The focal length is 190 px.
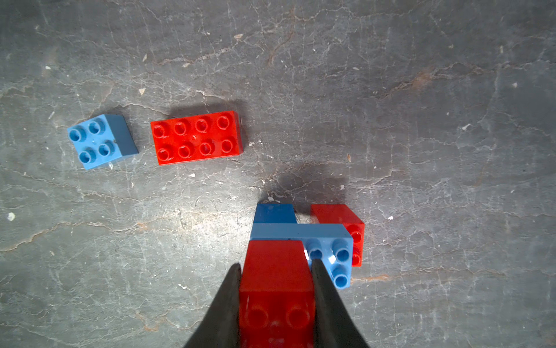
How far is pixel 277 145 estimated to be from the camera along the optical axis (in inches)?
6.61

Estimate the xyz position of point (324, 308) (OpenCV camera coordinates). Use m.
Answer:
(0.018, 0.045, 0.067)

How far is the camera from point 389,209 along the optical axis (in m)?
0.18

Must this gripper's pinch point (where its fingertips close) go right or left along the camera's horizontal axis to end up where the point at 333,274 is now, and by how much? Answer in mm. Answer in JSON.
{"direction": "right", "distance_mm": 37}

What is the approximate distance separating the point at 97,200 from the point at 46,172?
0.05m

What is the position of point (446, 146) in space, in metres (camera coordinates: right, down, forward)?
(0.150, -0.018, 0.168)

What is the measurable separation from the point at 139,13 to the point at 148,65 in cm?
3.6

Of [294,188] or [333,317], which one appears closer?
[333,317]

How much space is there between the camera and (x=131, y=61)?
0.16m

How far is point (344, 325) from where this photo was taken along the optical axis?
0.06 m

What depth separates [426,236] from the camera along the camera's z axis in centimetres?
18.1

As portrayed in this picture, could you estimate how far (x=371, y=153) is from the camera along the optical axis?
16.9 centimetres

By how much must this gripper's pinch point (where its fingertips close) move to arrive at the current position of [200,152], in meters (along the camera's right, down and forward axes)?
(-0.057, -0.062, 0.055)

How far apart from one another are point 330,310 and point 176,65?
7.19 inches

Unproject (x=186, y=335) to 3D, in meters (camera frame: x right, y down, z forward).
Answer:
(-0.089, 0.157, 0.197)

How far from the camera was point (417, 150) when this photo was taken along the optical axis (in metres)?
0.17

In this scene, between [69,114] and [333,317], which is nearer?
[333,317]

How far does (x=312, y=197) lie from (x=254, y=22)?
0.467ft

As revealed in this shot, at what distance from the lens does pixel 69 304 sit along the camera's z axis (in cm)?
19.1

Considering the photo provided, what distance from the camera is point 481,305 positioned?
0.19m

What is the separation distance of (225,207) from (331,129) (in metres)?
0.11

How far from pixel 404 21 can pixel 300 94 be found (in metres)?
0.10

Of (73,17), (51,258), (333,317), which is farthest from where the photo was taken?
(51,258)

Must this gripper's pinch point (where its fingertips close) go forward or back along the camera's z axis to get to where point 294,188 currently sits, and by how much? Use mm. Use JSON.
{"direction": "forward", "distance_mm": 78}

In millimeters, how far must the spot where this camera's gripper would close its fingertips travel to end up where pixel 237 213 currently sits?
89

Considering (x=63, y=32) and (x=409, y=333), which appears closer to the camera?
(x=63, y=32)

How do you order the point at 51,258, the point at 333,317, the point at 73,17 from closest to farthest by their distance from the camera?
the point at 333,317 < the point at 73,17 < the point at 51,258
